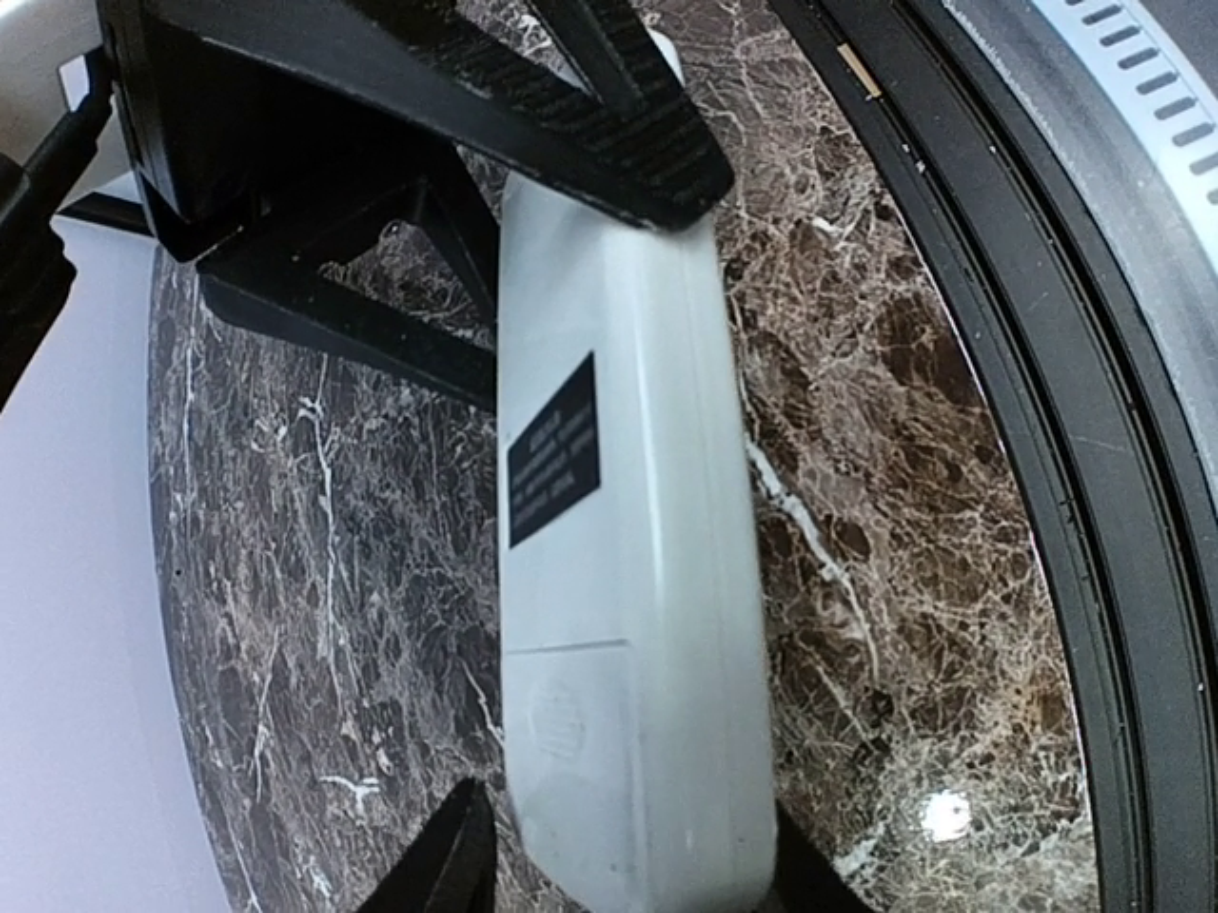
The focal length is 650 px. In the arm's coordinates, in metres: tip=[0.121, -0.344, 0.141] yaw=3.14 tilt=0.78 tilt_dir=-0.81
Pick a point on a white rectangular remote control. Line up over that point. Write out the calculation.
White rectangular remote control: at (628, 571)
Going straight down, the gripper lands at: (608, 805)
Error right in the image ≈ 0.021 m
Error up in the image ≈ 0.040 m
Image right, in the arm's axes = (cos(yaw), sin(yaw)) = (cos(3.14), sin(3.14)) = (-1.000, 0.002)
Image up, in the arm's axes = (-sin(yaw), cos(yaw)) = (-0.002, -1.000)
Move = error right * image right + error up * image up = 0.021 * (-1.000, 0.002) + 0.040 * (-0.002, -1.000) = (-0.021, -0.040) m
New position = tip + move = (0.121, -0.344) + (-0.021, -0.040) = (0.100, -0.384) m
Distance to move = sqrt((-0.021)^2 + (-0.040)^2) = 0.045 m
Already lined up (within 0.02 m)? 0.045 >= 0.02, so no
